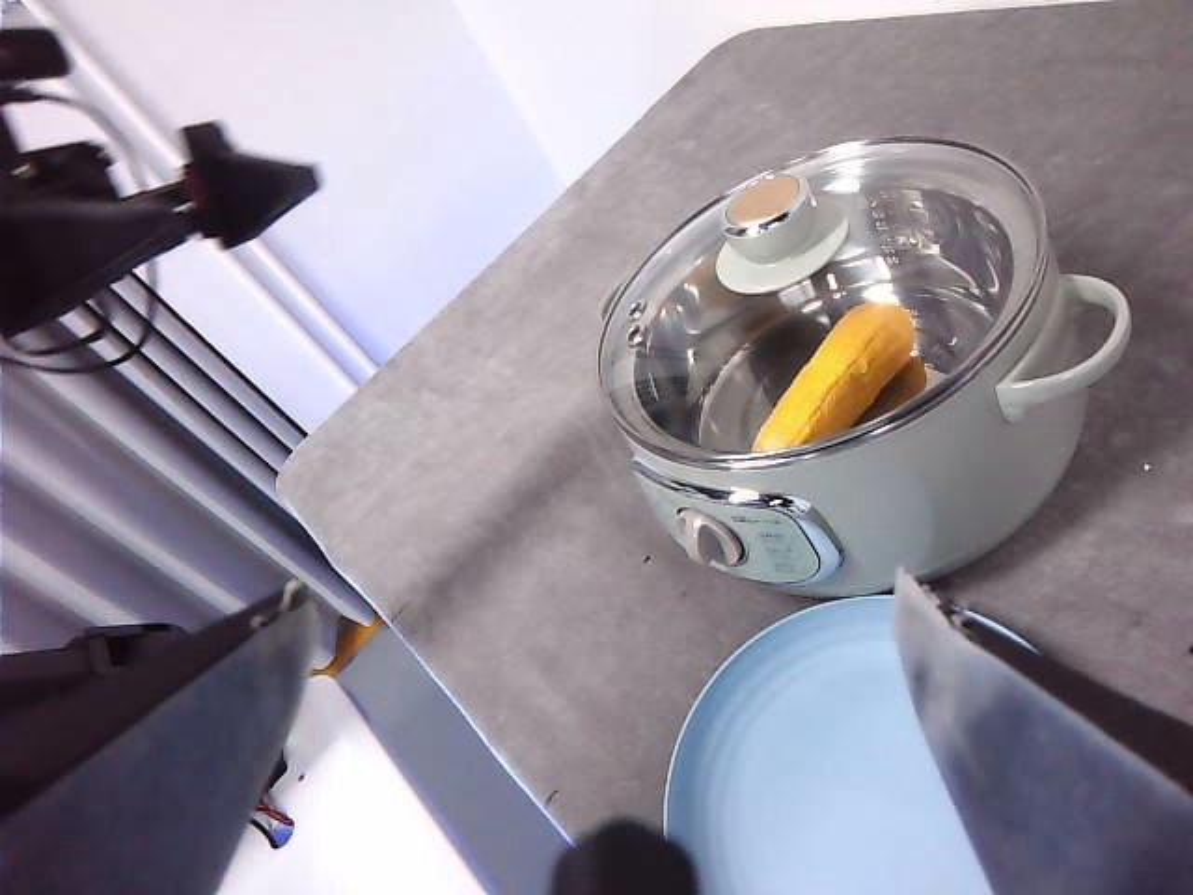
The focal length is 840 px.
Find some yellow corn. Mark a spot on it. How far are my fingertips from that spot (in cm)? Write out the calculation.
Where the fingertips would meet: pixel (610, 607), depth ≈ 13.4 cm
Yellow corn: pixel (837, 379), depth ≈ 47.0 cm
Forward = object depth - fingertip depth = 47.0 - 13.4 = 33.6 cm
Right of the fingertips ≈ 12.7 cm
Down from the fingertips ≈ -6.3 cm
Straight-line distance = sqrt(forward^2 + right^2 + down^2) = sqrt(33.6^2 + 12.7^2 + (-6.3)^2) = 36.5 cm
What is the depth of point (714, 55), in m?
1.07
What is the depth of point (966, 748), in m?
0.09
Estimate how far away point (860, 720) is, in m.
0.42
